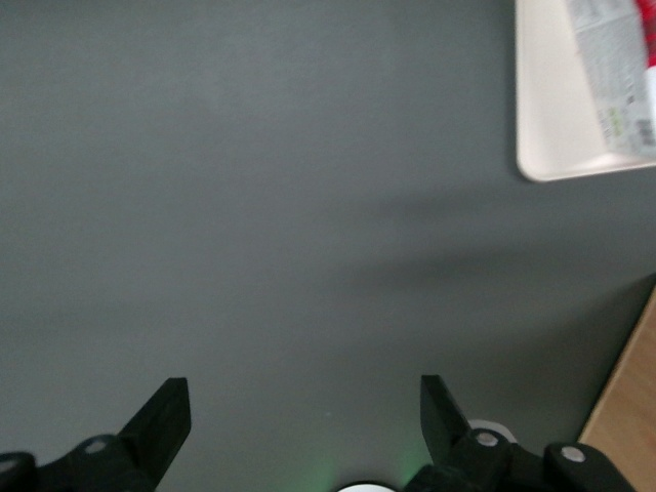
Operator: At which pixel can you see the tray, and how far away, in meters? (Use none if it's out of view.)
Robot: (542, 123), 0.462 metres
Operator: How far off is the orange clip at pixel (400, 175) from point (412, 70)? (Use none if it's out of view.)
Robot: none
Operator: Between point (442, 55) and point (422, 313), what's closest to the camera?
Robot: Point (442, 55)
